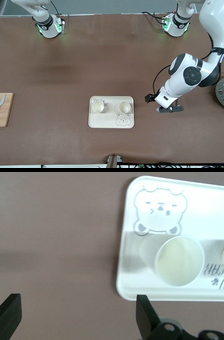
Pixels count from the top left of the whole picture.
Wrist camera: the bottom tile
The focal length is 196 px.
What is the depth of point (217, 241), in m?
0.373
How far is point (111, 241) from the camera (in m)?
0.342
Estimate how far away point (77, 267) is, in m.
0.338
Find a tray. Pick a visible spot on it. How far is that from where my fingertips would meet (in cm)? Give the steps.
Where the fingertips would meet: pixel (78, 305), depth ≈ 16.4 cm
Tray: pixel (216, 216), depth ≈ 36.6 cm
Ahead = object depth - fingertip depth = 36.6 - 16.4 = 20.2 cm
Right of the fingertips ≈ 24.7 cm
Down from the fingertips ≈ -9.1 cm
Total distance = √(ahead² + right² + down²) = √(20.2² + 24.7² + (-9.1)²) = 33.2 cm
